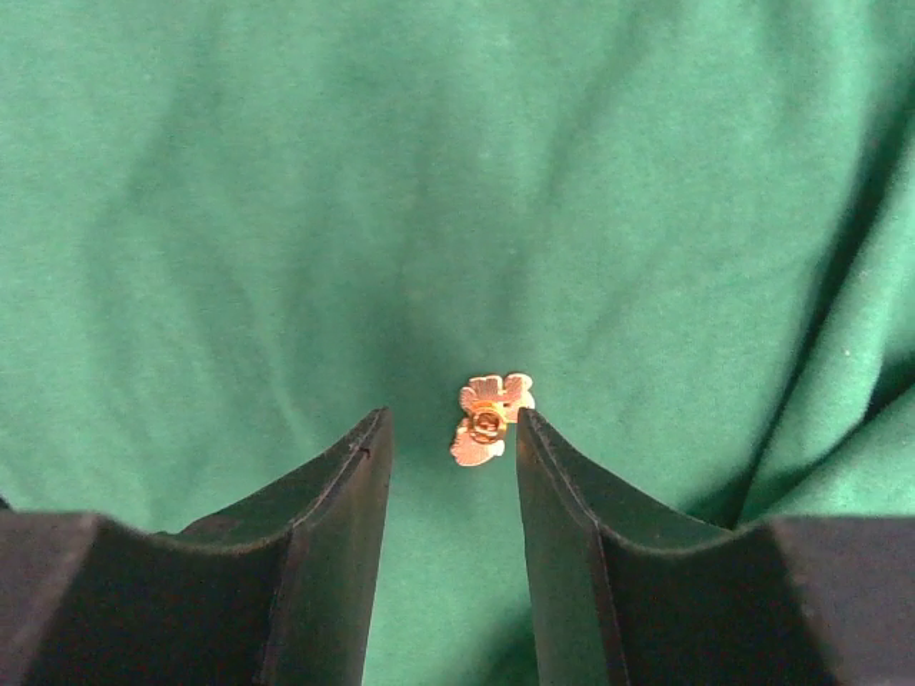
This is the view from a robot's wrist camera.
Left/right direction to push the brooch located at [493, 399] to the dark green cloth garment located at [290, 217]: left.
Toward the brooch located at [493, 399], the dark green cloth garment located at [290, 217] must move in the image in this vertical direction: down.
